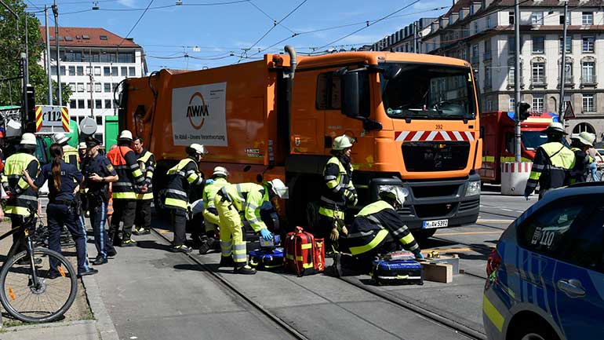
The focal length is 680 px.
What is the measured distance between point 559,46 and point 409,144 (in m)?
69.9

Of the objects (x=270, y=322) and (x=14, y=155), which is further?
(x=14, y=155)

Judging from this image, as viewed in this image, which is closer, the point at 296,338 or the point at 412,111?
the point at 296,338

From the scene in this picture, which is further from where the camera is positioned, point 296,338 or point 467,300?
point 467,300

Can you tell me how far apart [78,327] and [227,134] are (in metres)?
7.23

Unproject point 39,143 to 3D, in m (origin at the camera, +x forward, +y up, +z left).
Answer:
(22.55, 0.89, 8.73)

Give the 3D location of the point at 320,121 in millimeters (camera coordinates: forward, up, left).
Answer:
(10734, 770, -292)

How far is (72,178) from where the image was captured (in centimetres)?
862

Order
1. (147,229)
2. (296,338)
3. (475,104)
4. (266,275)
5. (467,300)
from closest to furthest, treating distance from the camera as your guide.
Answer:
(296,338)
(467,300)
(266,275)
(475,104)
(147,229)

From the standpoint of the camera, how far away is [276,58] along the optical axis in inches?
462

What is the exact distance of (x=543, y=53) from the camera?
243 ft

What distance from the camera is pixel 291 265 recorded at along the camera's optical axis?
9242 millimetres

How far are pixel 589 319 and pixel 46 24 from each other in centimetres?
3480

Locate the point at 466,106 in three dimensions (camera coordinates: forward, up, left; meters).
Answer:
(10.94, 1.03, -2.65)

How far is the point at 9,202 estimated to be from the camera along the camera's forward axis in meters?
9.41

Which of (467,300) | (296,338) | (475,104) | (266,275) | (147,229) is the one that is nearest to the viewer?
(296,338)

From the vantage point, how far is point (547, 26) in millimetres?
73562

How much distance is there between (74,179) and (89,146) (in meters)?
1.26

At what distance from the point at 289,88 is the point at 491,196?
13391 mm

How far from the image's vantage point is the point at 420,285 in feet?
27.3

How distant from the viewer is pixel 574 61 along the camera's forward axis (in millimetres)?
74312

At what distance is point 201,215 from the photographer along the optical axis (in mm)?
11914

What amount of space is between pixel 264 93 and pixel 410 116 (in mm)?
2950
